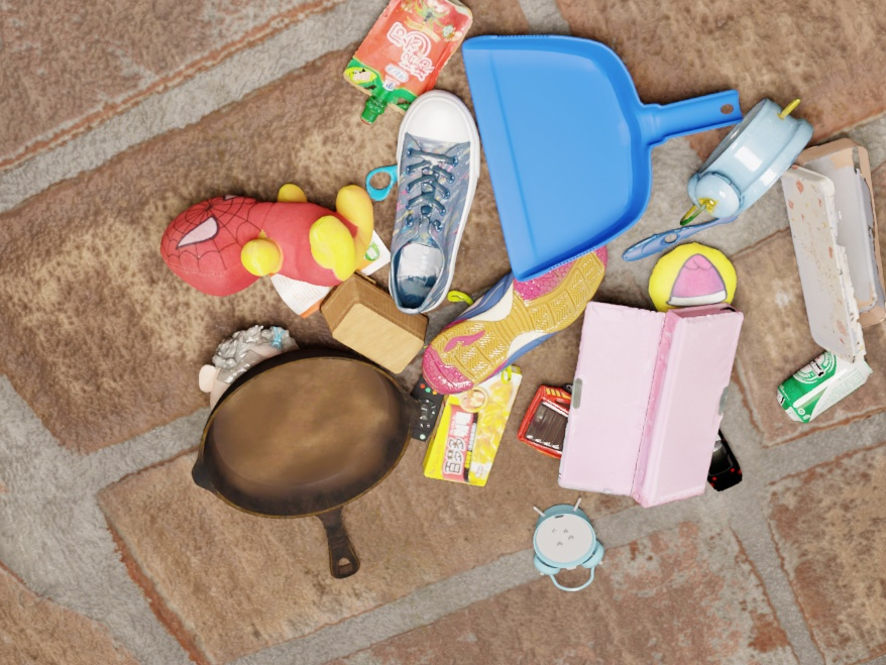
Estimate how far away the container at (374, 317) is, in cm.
99.9
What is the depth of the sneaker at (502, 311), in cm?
99.4
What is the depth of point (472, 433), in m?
1.054
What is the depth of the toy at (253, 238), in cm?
93.6
